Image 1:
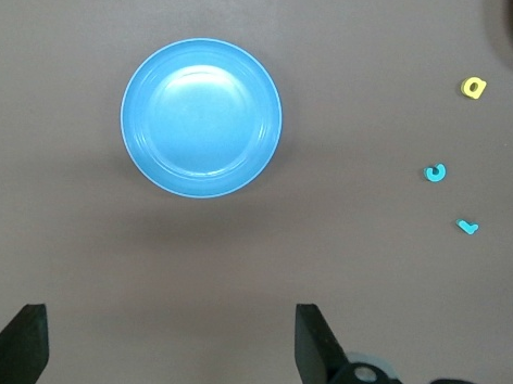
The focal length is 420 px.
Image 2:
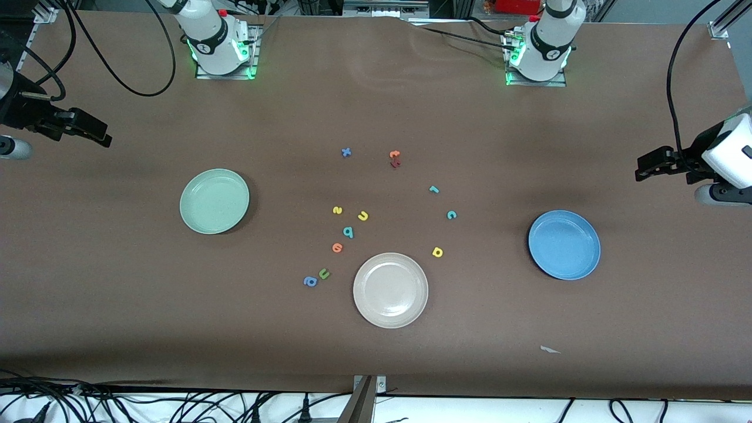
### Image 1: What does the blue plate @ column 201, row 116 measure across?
8 in

